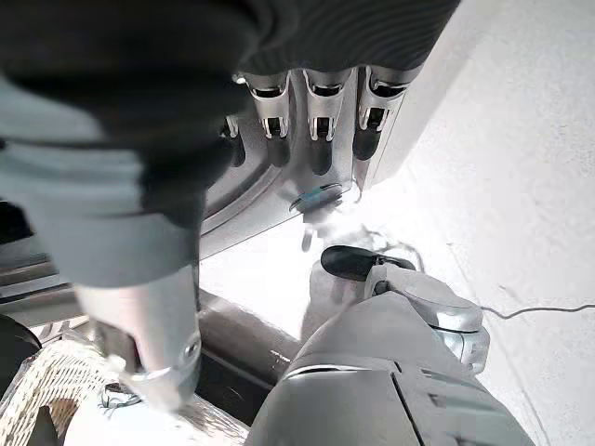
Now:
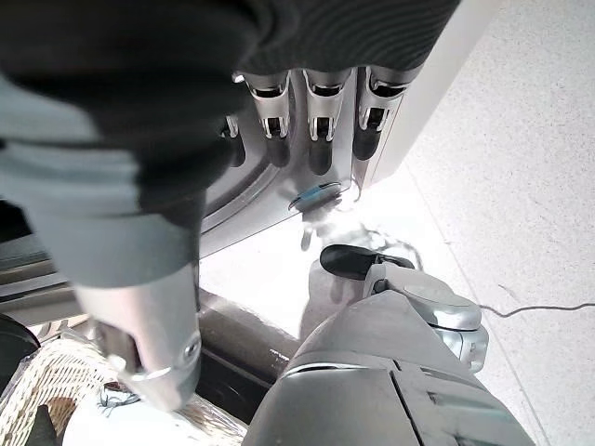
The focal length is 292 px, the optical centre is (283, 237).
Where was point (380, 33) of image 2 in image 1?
on the gripper
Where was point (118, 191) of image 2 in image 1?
on the gripper
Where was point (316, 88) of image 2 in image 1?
on the gripper
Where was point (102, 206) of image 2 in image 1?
on the gripper
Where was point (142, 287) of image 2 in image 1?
on the gripper
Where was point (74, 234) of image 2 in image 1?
on the gripper
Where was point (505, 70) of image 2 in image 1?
[505, 74]
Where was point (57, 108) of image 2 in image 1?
on the gripper
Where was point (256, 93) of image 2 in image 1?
on the gripper
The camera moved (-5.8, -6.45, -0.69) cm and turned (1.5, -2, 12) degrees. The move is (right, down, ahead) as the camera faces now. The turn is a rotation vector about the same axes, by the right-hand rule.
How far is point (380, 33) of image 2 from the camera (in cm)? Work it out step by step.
Same point in image 1: it moves with the camera, so can't triangulate
Depth by eye ≈ 7.3 cm
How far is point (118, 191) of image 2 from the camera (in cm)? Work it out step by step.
Same point in image 1: it moves with the camera, so can't triangulate
Depth by eye ≈ 5.8 cm
